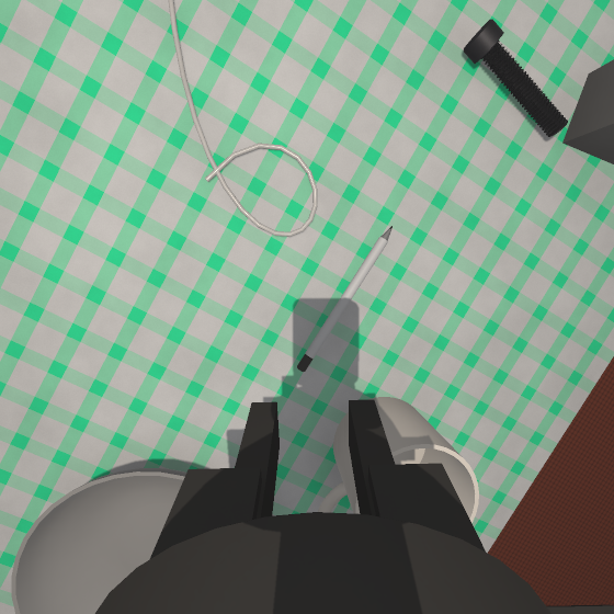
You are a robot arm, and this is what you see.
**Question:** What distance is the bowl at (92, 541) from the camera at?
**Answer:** 29.7 centimeters.

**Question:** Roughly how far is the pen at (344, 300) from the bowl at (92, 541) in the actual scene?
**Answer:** 28.8 centimeters.

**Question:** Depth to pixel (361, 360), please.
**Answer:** 30.7 centimeters.

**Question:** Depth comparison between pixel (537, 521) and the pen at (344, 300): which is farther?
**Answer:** Pixel (537, 521).

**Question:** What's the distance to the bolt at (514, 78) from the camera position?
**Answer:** 27.2 centimeters.

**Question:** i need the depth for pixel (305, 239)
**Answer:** 28.8 centimeters.

